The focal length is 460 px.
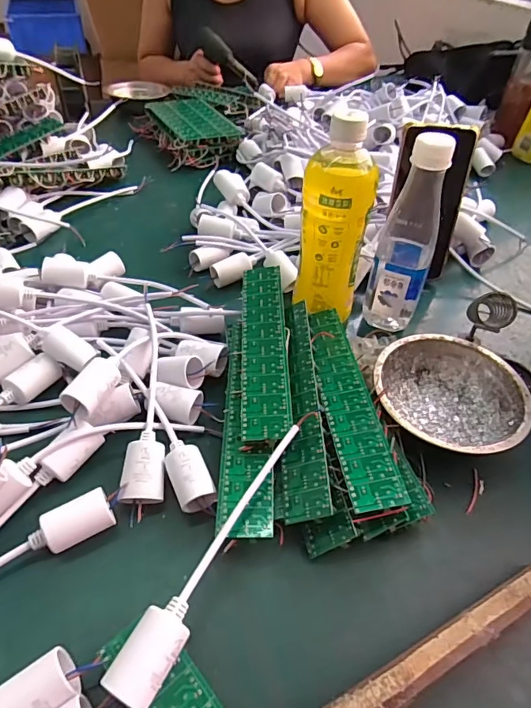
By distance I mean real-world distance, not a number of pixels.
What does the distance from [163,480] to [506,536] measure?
25.8cm

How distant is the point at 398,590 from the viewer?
31.6 centimetres

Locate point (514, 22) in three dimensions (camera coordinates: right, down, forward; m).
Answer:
(0.504, -0.673, 0.935)

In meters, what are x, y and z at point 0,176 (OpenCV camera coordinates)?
(-0.339, -0.227, 0.589)

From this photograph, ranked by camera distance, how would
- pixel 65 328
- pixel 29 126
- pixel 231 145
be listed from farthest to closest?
pixel 231 145 → pixel 29 126 → pixel 65 328

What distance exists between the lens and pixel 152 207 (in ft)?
2.14

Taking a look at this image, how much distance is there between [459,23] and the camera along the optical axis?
1022 mm

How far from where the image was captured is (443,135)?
14.92 inches

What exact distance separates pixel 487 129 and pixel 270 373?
2.436 feet

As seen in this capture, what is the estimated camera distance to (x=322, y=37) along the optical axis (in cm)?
109.4

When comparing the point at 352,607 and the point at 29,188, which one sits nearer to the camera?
the point at 352,607

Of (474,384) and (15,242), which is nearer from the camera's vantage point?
(474,384)

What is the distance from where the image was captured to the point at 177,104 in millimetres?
844

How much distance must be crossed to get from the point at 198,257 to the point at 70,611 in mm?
373

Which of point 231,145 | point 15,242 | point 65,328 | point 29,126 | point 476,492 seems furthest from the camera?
point 231,145

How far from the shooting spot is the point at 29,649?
0.919 feet

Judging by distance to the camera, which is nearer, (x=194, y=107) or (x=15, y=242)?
(x=15, y=242)

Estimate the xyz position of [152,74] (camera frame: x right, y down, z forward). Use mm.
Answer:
(-285, -703, 1158)

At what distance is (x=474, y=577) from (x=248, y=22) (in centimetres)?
120.9

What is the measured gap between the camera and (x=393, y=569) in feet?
1.06

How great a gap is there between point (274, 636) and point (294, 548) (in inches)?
2.18

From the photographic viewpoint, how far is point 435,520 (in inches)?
13.66

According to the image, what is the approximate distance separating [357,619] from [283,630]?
0.05m
